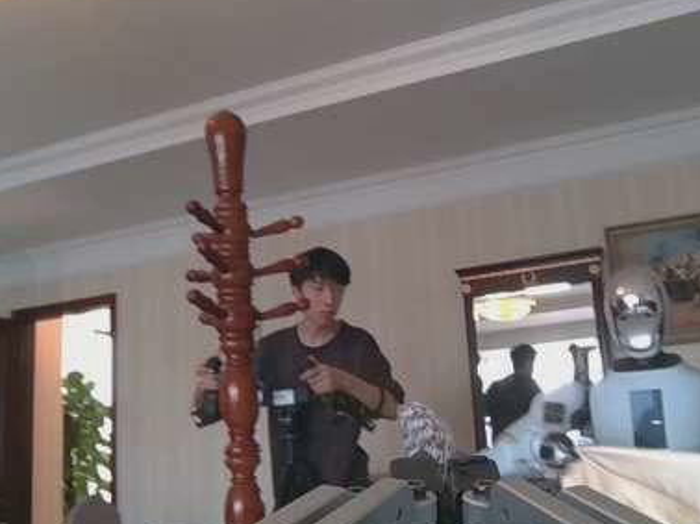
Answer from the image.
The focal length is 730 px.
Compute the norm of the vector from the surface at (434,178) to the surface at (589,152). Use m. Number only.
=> 0.84
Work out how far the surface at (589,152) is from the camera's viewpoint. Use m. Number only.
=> 3.66
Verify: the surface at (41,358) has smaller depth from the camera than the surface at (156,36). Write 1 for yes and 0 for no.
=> 0
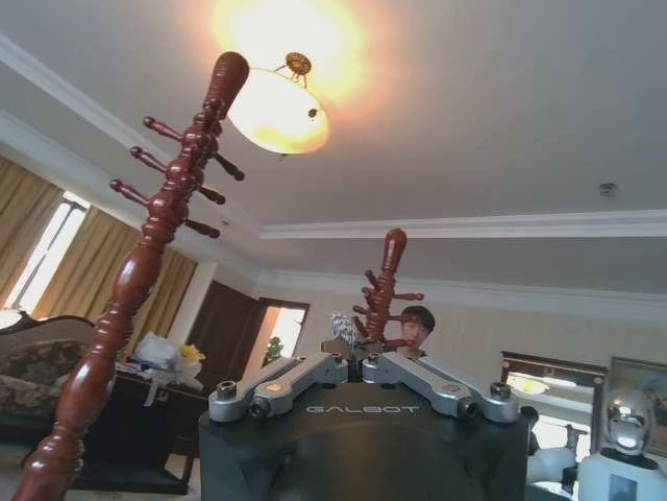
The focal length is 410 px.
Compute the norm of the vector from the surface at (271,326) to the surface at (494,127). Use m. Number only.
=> 4.26
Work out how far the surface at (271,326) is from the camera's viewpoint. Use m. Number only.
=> 5.70
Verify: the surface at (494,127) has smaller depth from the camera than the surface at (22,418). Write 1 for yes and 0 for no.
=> 1
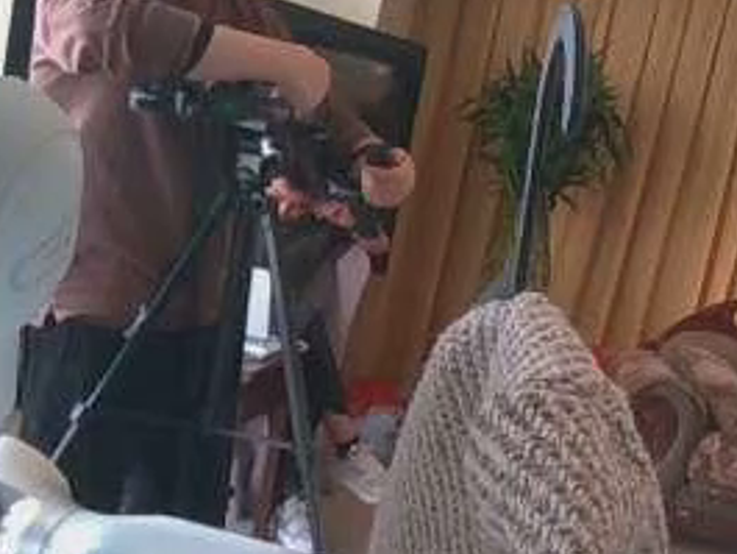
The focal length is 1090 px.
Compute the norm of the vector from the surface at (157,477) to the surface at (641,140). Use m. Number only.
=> 3.56
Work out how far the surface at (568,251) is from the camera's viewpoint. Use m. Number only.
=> 4.99
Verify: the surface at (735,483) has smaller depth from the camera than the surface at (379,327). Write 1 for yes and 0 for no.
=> 1
